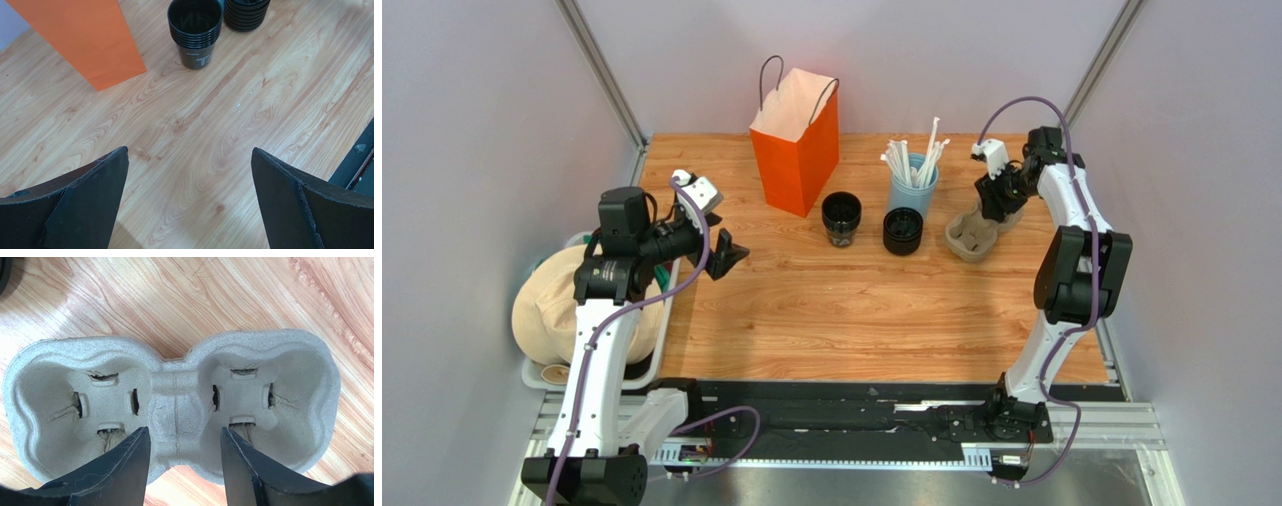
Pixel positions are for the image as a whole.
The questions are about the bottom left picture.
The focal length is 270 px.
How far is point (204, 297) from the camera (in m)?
0.219
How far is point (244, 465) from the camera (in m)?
0.091
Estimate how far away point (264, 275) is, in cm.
21.6
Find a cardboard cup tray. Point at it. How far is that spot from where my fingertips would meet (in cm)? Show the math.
Where the fingertips would meet: pixel (184, 435), depth ~ 14.9 cm
Cardboard cup tray: pixel (176, 389), depth ~ 16.7 cm
Ahead = object depth - fingertip depth = 16.7 - 14.9 = 1.8 cm
Right of the fingertips ~ -0.5 cm
Down from the fingertips ~ -2.6 cm
Total distance = sqrt(ahead**2 + right**2 + down**2) = sqrt(1.8**2 + (-0.5)**2 + (-2.6)**2) = 3.2 cm
